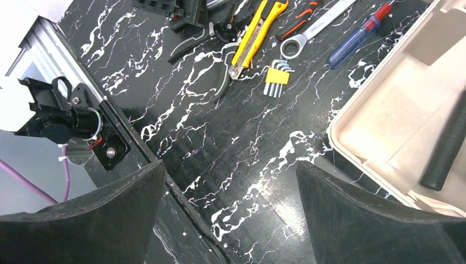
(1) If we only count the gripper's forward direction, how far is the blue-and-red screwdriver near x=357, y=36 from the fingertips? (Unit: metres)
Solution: 0.227 metres
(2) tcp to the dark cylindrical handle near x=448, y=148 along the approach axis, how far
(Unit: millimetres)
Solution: 82 millimetres
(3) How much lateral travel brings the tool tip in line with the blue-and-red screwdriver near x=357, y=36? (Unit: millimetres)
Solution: 174 millimetres right
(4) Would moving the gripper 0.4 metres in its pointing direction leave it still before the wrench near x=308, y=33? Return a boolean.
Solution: False
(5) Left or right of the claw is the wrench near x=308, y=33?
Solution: Right
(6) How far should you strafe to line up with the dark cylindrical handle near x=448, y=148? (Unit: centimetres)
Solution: 25.7 centimetres right
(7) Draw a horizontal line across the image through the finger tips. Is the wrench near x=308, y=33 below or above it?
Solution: Above
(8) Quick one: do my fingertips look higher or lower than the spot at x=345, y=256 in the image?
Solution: Higher
